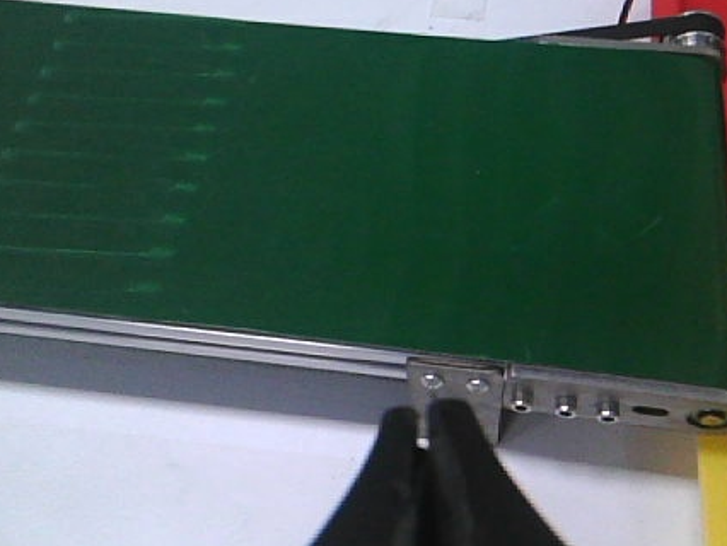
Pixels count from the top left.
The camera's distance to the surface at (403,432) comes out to 10.6 centimetres.
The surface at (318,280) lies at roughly 29.9 centimetres from the camera.
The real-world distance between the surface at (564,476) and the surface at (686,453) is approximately 5.0 centimetres.
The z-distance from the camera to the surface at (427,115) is 33.3 centimetres.
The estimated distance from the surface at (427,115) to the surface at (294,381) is 12.5 centimetres.
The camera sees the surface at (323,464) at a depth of 34.0 centimetres.
